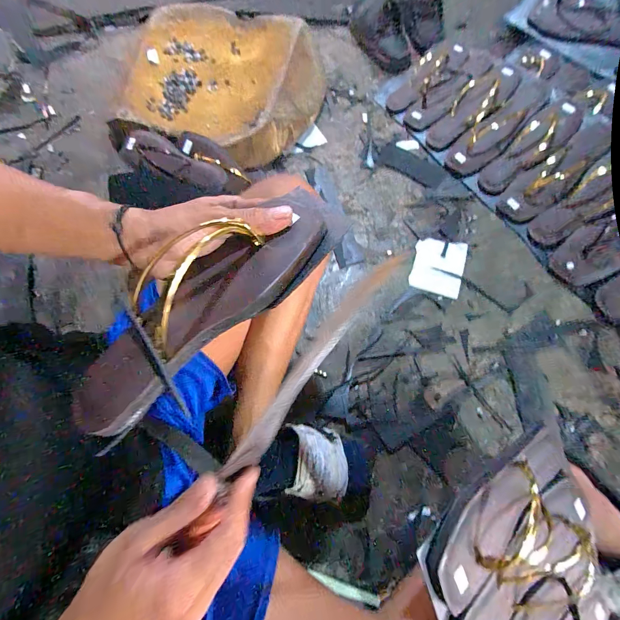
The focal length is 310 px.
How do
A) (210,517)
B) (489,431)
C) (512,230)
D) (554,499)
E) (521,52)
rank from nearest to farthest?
1. (210,517)
2. (554,499)
3. (489,431)
4. (512,230)
5. (521,52)

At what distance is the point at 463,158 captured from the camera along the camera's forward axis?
0.721 meters

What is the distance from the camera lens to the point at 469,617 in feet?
1.045

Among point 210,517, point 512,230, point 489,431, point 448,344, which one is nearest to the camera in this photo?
point 210,517

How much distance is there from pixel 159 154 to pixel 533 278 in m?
0.778

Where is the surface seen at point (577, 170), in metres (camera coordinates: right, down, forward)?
(0.532, -0.277, 0.620)

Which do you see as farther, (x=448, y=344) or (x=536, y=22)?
(x=536, y=22)

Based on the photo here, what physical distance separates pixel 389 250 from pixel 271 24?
2.182 feet

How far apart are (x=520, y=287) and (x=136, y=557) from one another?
0.714m

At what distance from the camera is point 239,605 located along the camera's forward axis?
13.45 inches

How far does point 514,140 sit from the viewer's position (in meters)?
0.676

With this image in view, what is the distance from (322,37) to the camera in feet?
3.005

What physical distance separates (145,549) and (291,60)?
2.946ft

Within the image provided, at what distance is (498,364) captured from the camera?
22.87 inches

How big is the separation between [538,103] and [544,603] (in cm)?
88.1

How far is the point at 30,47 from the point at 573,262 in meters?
1.482

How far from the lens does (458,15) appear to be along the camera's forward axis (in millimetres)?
1056

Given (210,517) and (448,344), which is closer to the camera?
(210,517)

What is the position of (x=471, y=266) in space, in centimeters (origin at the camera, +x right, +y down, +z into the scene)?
(33.1, -8.9, 64.0)

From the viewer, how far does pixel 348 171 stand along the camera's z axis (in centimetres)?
75.9

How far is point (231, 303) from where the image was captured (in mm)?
240

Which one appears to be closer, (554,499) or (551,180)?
(554,499)

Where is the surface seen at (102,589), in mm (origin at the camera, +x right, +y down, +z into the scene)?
(-136, 184, 205)
